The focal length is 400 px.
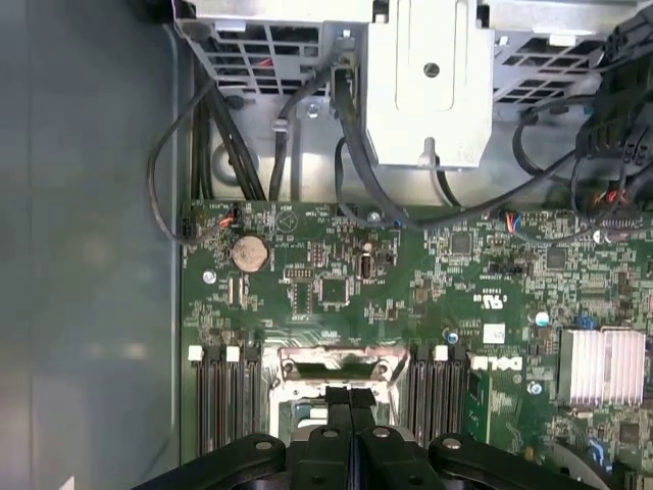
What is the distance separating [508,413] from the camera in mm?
246

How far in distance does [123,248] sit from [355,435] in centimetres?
12.0

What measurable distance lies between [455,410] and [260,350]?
122 millimetres

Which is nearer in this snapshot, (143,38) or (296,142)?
(143,38)

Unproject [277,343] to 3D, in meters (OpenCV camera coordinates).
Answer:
(-0.029, 0.055, 0.239)

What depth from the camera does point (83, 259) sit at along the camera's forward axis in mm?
135

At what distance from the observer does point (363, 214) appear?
0.237m

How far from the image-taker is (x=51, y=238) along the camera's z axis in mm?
117

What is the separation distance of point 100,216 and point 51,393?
0.061 metres

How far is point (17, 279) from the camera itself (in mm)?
104

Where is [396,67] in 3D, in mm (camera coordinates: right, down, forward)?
(27, -69, 152)

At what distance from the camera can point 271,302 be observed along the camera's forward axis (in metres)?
0.238

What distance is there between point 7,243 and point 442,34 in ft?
0.516

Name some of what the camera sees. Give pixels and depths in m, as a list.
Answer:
- board [408, 275]: 0.240 m

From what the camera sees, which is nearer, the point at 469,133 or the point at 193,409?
the point at 469,133

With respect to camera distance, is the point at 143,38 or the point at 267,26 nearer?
the point at 267,26

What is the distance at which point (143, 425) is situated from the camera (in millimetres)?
193

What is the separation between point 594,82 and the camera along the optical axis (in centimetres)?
20.2
